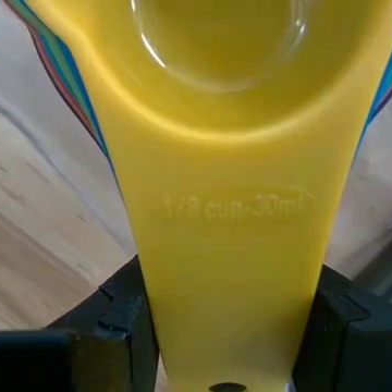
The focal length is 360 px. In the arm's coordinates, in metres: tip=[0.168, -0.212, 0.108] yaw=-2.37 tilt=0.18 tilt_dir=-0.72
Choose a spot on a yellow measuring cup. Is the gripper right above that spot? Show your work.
Yellow measuring cup: pixel (225, 98)
Spot straight below the gripper: (216, 257)
Gap right in the image ≈ -0.002 m
Gap up in the image ≈ 0.044 m
Image right, in the arm's axes = (cos(yaw), sin(yaw)) = (cos(-2.37), sin(-2.37)) = (-0.717, -0.697)
Image up, in the arm's axes = (-sin(yaw), cos(yaw)) = (0.697, -0.717)
Move = gap right · image right + gap up · image up = -0.002 · (-0.717, -0.697) + 0.044 · (0.697, -0.717) = (0.032, -0.030) m
Goal = tip + move = (0.168, -0.212) + (0.032, -0.030) = (0.200, -0.242) m
Distance to move = √(0.032² + (-0.030)²) = 0.044 m
Lined up (within 0.02 m)? 0.044 ≥ 0.02, so no
